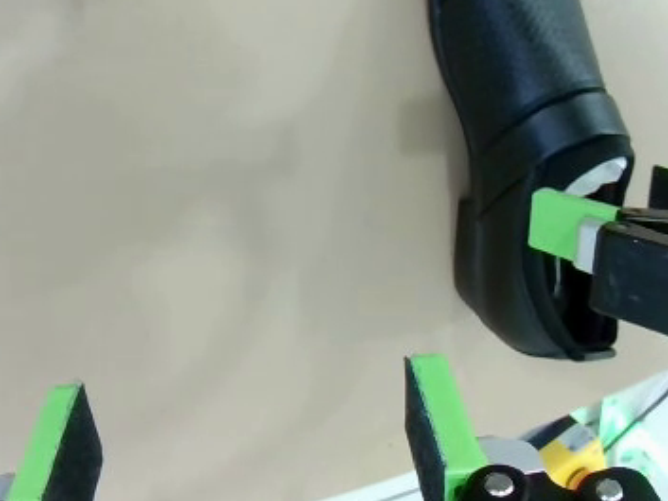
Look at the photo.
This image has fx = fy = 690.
Work out how far the shoe @ (517, 146) is from the camera's viewpoint. (in centimeters) Just the number.
31.2
When you look at this picture and think about how far things are from the camera, which would you say is nearer, the surface at (127, 163) or the surface at (156, 492)?
surface at (127, 163)
Compute the depth of the surface at (610, 163) in camera coordinates. (in centimeters) Just the number.
30.0
What distance separates the shoe @ (517, 146) from the surface at (636, 441)? (in centimeters) Just the number.
53.6
